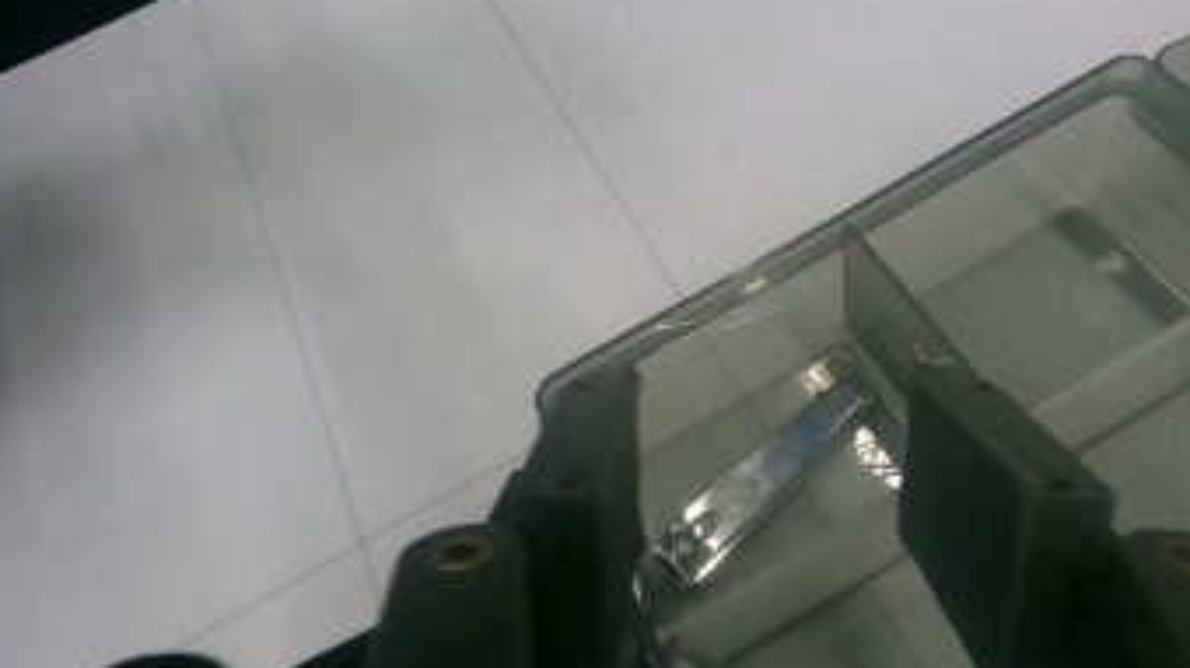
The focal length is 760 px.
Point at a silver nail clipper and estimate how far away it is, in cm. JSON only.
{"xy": [747, 494], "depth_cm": 15.9}
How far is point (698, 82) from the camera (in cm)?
21.7
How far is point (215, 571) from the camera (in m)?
0.178
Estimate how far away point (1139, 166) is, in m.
0.158
